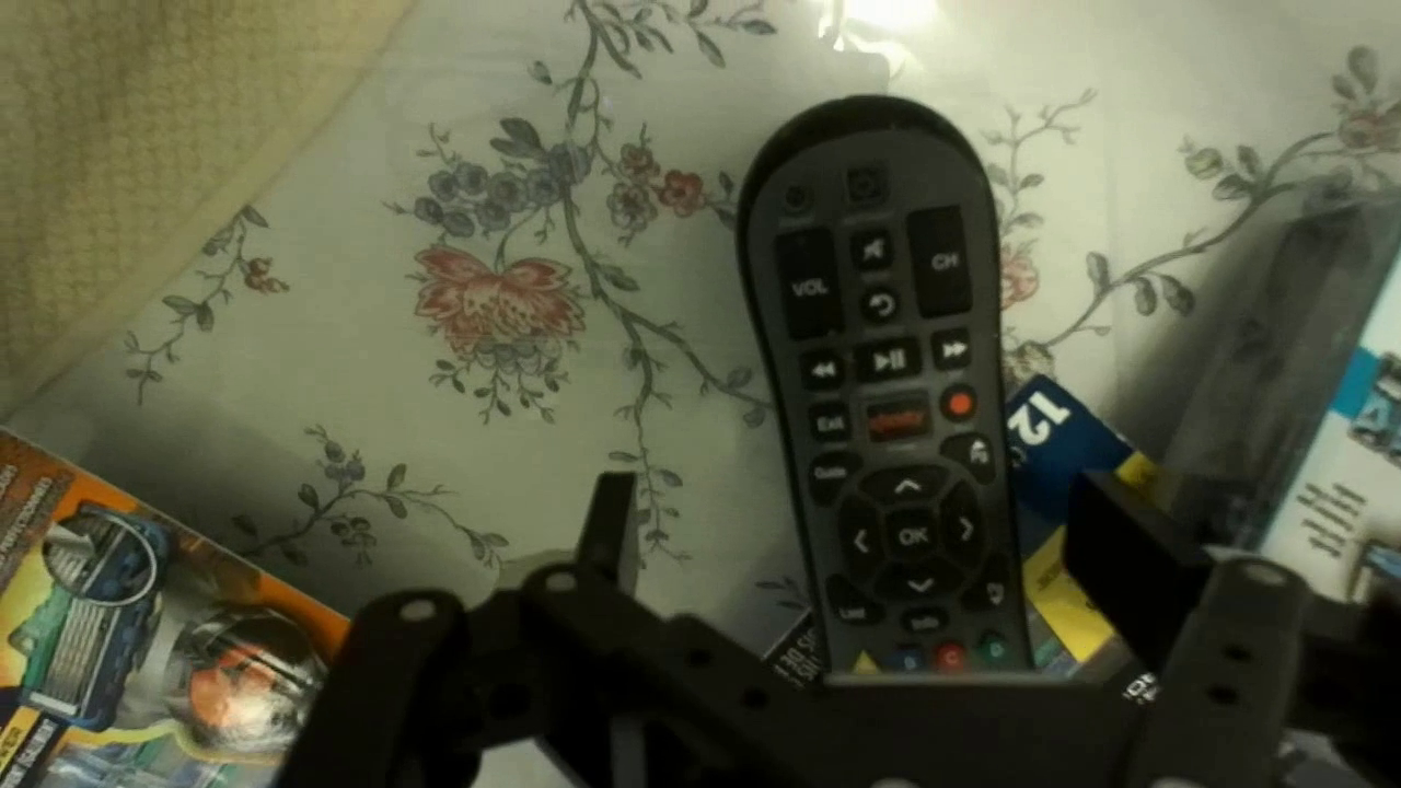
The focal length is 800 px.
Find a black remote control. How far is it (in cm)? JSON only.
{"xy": [909, 329], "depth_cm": 15.5}
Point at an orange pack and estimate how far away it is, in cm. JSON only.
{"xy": [100, 525], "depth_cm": 17.8}
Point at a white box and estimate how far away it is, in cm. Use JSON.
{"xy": [1330, 494], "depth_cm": 16.1}
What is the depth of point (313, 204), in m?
0.182
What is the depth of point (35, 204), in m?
0.168
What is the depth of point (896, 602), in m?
0.174
